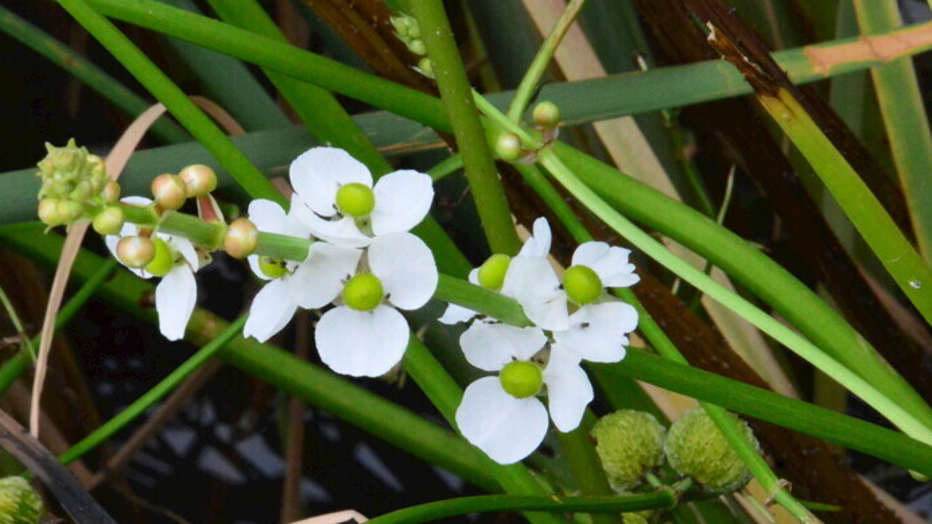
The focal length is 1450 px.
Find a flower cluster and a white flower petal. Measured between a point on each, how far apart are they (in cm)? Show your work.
Flower cluster: at (540, 344), depth ≈ 24.1 cm
White flower petal: at (361, 340), depth ≈ 22.9 cm
Gap across the image ≈ 2.9 cm
Depth gap = 24.1 − 22.9 = 1.2 cm
Straight-line distance = √(gap across the image² + depth gap²) = √(2.9² + 1.2²) = 3.1 cm
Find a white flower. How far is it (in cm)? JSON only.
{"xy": [169, 275], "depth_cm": 23.2}
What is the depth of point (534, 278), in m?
0.234
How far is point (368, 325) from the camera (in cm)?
22.9
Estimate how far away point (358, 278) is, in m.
0.224
